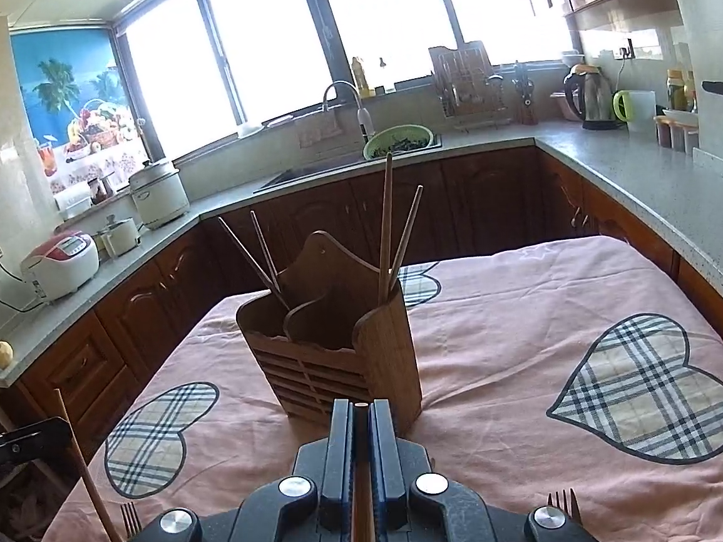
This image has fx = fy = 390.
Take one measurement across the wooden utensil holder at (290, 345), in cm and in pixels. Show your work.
Real size ≈ 18.3 cm
Edges: (281, 287), (415, 417)
Size in pixels = √((415 - 281)² + (417 - 287)²) = 187 px
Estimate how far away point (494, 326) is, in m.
0.42
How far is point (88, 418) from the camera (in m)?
0.94
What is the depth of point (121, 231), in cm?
133.7
